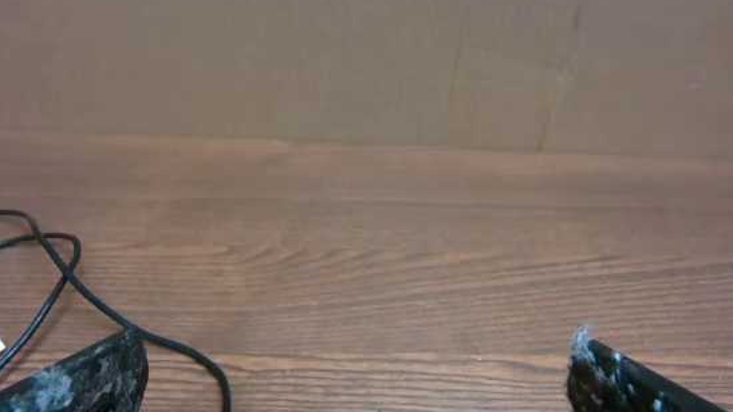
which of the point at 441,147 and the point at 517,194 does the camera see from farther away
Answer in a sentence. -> Of the pair the point at 441,147 and the point at 517,194, the one farther out is the point at 441,147.
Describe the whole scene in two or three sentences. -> A mostly empty brown surface with a wood-grain pattern fills most of the view, with a plain brownish panel behind it. A black cable lies on the left side. Two dark gripper fingertips with pale, scuffed-looking patches show at the bottom left and bottom right.
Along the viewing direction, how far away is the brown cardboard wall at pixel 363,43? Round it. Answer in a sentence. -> The range from the camera to the brown cardboard wall at pixel 363,43 is 0.56 m.
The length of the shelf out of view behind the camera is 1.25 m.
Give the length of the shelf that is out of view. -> 1.25 m
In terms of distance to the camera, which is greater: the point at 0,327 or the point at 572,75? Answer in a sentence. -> Checking the point at 0,327 against the point at 572,75, the farther from the camera turns out to be the point at 572,75.
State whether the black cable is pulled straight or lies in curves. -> The black cable lies in curves and crosses over itself or another strand.
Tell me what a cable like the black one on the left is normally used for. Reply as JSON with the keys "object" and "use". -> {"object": "black cable", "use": "carrying electrical power or signals"}
